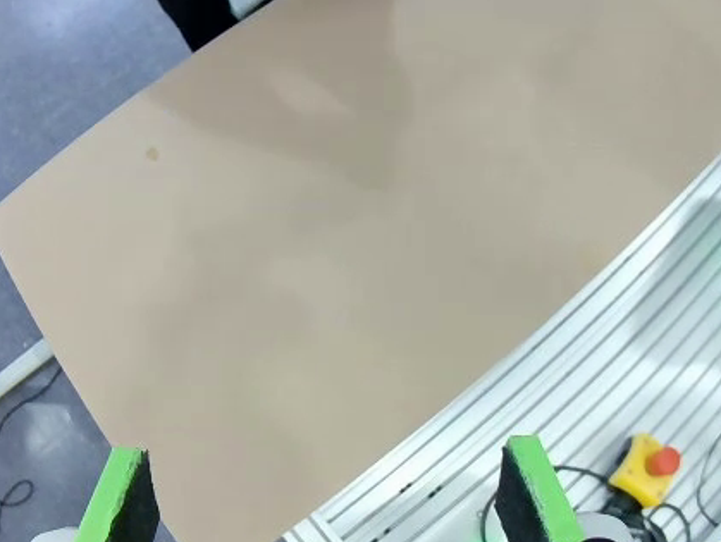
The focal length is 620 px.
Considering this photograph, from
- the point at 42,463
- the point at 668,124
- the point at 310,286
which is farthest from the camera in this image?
the point at 42,463

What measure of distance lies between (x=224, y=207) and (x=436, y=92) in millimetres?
323

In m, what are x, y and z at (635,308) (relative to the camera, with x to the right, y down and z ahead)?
(0.410, 0.054, 0.868)

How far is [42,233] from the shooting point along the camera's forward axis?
781 mm

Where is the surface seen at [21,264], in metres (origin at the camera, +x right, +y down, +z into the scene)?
(-0.463, -0.012, 0.769)

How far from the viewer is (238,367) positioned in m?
0.723

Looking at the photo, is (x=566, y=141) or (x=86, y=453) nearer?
(x=566, y=141)

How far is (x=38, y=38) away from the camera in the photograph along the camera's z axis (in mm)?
1974

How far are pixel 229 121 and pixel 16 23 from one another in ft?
5.928

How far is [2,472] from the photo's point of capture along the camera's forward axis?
1547 mm

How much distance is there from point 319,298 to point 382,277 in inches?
3.16

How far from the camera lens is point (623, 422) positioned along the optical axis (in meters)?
0.823

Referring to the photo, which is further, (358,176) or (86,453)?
(86,453)

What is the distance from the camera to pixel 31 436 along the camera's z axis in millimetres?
1579

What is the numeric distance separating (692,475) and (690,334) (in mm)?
211

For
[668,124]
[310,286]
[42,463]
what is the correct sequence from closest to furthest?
[310,286] → [668,124] → [42,463]

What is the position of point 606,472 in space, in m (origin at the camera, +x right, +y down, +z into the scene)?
(0.350, 0.280, 0.804)

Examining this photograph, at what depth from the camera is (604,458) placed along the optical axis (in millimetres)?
810

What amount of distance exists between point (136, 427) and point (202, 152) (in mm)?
368

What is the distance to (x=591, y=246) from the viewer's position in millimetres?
753

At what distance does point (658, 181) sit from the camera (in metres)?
0.777

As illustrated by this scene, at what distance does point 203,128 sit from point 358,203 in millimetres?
241
